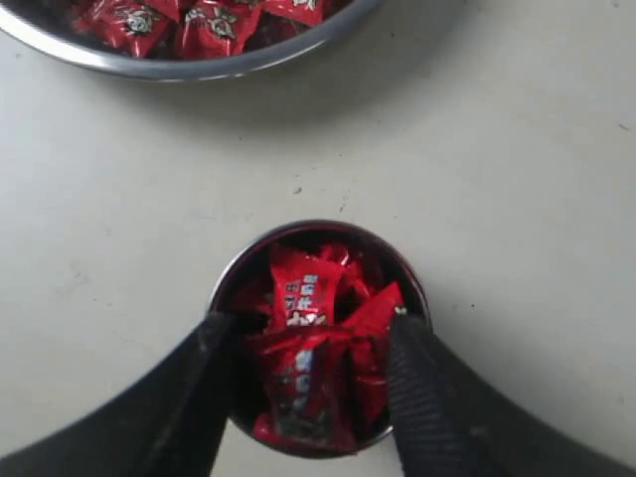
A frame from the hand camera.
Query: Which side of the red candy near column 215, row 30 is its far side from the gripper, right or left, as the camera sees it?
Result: Left.
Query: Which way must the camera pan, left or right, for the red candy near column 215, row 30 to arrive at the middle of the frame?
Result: Left.
